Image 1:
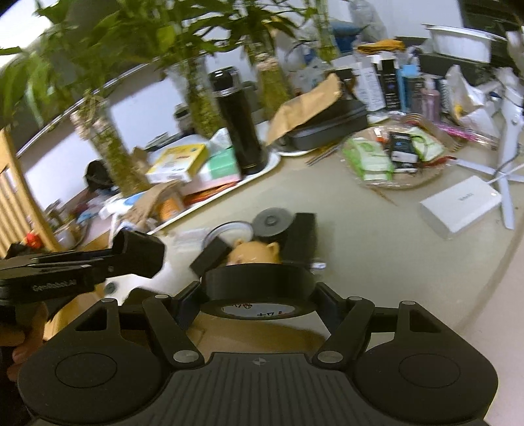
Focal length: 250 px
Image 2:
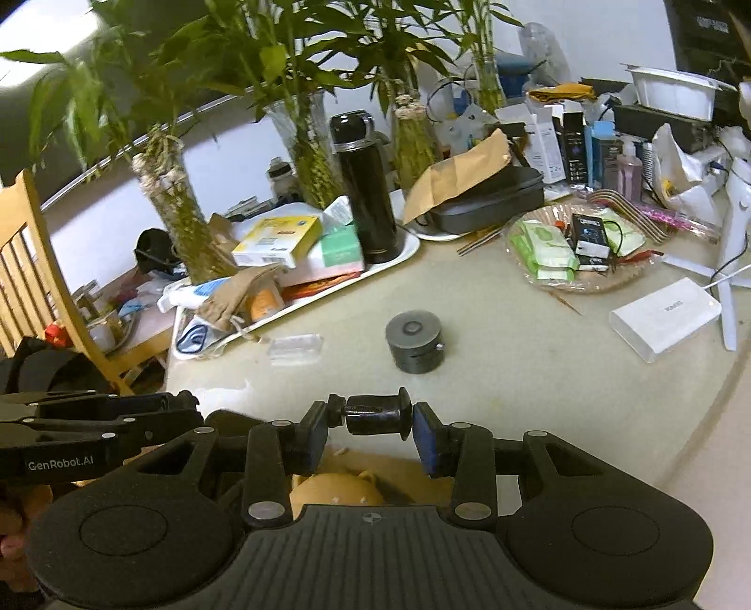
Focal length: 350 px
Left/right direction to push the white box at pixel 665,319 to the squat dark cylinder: left.
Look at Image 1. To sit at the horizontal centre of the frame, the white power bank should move left.
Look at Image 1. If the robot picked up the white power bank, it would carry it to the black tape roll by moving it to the left in the frame.
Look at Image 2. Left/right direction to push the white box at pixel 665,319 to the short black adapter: left.
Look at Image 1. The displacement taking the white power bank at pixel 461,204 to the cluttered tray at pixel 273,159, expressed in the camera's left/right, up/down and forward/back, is 10.7 inches left, 4.8 inches up and 10.4 inches forward.
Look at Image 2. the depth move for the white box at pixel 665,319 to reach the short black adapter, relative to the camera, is closer
